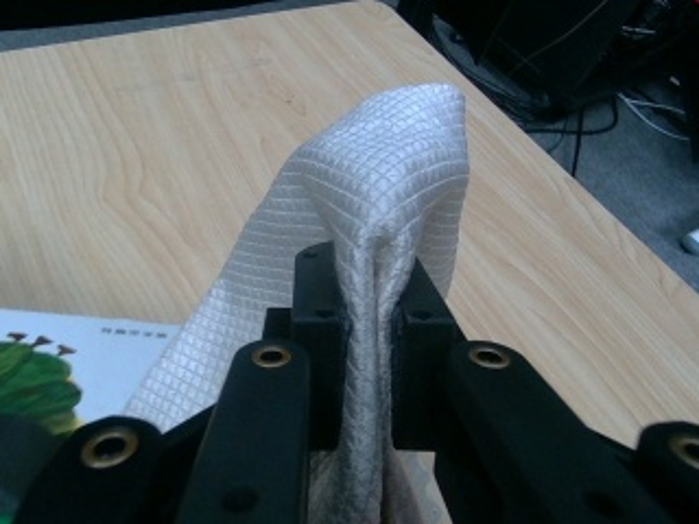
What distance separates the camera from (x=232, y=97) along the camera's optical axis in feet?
1.36

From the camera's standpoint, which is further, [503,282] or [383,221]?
[503,282]

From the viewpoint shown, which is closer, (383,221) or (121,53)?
(383,221)

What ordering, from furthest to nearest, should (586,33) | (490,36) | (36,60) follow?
(490,36), (586,33), (36,60)

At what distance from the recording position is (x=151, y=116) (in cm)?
37.7

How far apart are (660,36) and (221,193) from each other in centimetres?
170.4

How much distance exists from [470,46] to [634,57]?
1.763ft

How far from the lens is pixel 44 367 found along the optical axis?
0.14m

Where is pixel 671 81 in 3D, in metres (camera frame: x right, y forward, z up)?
(1.163, 1.829, 0.656)

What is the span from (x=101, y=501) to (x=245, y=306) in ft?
0.28

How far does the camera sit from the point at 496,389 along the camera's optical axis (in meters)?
0.07

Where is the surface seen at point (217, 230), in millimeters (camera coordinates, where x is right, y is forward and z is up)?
(-94, 329, 22)

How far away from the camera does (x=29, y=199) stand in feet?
1.00

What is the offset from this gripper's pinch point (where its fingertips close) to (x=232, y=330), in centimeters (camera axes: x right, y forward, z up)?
(-3.1, 2.0, -1.3)

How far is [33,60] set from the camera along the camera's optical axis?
385 millimetres

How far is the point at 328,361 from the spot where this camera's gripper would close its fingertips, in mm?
37

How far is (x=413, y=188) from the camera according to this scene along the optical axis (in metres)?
0.09

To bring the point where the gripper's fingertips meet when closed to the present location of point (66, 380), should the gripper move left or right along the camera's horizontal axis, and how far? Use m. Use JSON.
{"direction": "left", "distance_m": 0.087}

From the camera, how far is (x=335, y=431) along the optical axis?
8.0 centimetres

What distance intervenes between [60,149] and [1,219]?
0.239 ft

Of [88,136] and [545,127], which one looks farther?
[545,127]

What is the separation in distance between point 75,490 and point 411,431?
5.1 cm

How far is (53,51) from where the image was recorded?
0.40 meters

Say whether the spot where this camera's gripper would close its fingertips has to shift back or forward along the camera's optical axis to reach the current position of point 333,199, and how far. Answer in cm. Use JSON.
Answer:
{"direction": "back", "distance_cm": 2.0}

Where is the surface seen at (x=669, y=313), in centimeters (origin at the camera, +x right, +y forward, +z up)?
(24.1, 38.2, -3.9)

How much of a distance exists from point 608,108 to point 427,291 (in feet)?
6.22

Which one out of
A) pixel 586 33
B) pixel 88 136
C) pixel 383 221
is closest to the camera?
pixel 383 221
